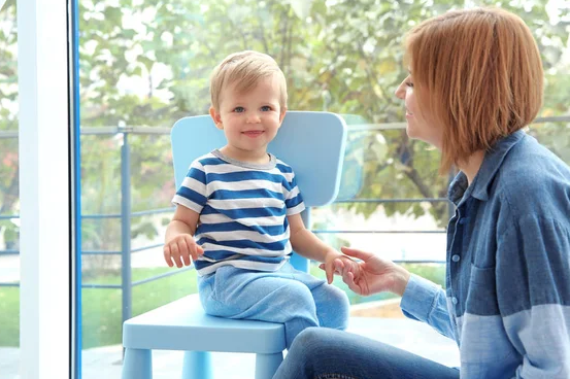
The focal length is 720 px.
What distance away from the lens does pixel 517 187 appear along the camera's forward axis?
747 mm

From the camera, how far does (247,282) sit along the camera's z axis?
3.70ft

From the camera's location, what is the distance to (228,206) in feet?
3.94

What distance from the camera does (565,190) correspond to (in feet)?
2.44

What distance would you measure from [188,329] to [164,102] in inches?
31.3

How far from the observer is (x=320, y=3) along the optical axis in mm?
1599

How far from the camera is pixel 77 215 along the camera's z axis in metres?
1.77

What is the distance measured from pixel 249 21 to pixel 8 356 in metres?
1.06

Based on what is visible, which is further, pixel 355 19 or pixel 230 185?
pixel 355 19

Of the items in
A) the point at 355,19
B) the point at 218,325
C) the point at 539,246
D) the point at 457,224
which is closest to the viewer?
the point at 539,246

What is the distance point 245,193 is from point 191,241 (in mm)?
170

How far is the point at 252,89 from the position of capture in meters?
1.22

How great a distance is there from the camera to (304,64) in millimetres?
1615

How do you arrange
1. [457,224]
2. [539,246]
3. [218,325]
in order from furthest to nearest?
[218,325] > [457,224] > [539,246]

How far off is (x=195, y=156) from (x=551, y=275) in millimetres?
803

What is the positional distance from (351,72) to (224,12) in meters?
0.34

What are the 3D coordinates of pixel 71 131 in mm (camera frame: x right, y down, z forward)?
(-522, -142, 1761)

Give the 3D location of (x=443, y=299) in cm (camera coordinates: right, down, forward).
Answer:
(23, 16, 104)

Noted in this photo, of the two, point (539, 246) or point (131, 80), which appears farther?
point (131, 80)

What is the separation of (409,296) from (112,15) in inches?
43.8

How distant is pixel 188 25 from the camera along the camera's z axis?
5.59 ft

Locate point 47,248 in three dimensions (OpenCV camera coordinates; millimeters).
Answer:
(-549, 137, 1669)

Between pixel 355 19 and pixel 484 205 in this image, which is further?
pixel 355 19
